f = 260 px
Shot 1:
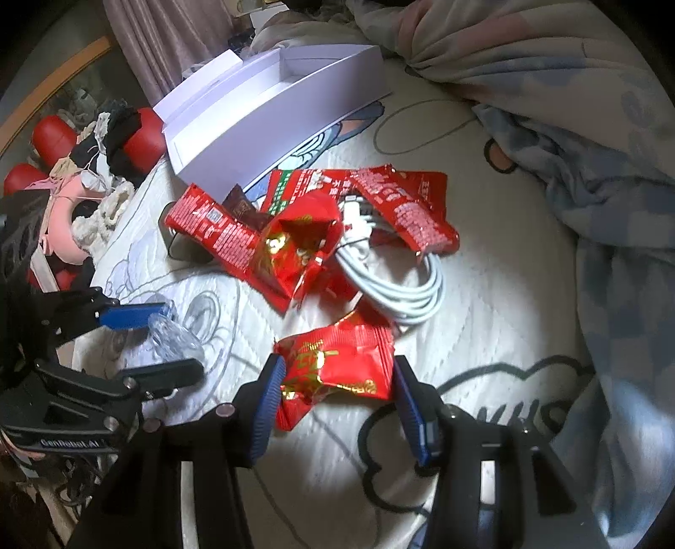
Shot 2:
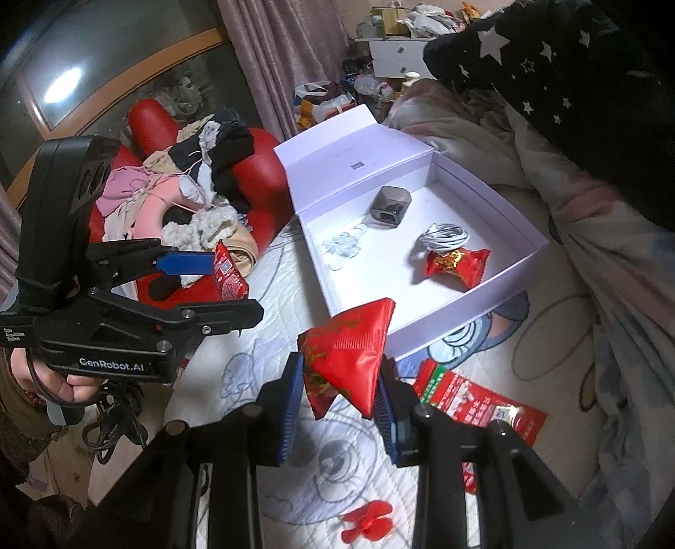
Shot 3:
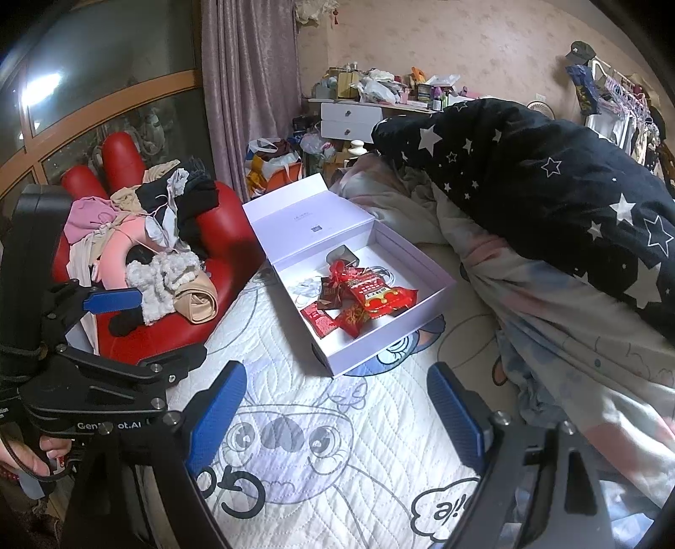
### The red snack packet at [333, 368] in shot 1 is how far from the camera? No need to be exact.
Close to 10 cm.

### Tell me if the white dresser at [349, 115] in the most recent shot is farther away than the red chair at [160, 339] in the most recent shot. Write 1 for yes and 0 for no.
1

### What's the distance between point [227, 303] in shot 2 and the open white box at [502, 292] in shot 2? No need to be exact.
About 23 cm apart.

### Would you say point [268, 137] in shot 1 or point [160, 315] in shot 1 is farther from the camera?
Point [268, 137] in shot 1.

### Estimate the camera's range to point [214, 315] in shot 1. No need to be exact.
17 cm.

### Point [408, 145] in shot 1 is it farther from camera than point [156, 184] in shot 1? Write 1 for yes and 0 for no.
0

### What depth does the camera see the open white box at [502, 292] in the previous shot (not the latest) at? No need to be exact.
21 cm, roughly.

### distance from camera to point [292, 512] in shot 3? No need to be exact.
It's about 22 cm away.

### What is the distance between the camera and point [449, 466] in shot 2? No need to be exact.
I'd say 5 cm.

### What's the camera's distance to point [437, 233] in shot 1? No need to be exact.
It's about 13 cm away.

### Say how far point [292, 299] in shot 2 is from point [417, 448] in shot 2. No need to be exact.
Straight line: 28 cm.

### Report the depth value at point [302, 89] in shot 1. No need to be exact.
I'd say 17 cm.

